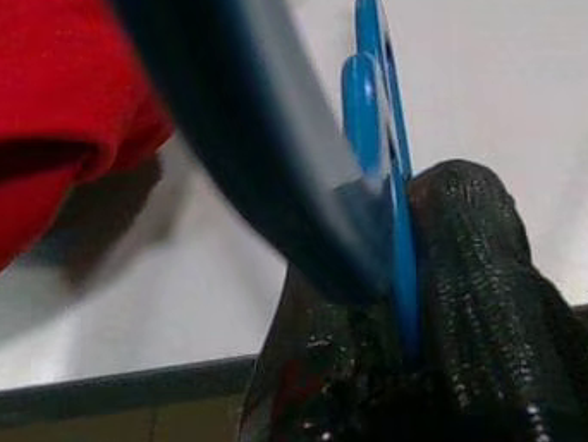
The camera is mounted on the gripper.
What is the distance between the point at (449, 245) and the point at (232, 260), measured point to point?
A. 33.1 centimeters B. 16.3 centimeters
B
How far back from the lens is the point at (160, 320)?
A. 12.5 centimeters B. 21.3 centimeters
B
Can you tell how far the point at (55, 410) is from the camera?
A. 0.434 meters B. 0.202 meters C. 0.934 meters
B
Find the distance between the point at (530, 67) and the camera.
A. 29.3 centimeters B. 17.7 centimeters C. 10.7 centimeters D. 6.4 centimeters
A
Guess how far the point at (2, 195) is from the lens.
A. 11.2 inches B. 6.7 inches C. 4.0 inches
B
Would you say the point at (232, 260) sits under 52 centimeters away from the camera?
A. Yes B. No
A
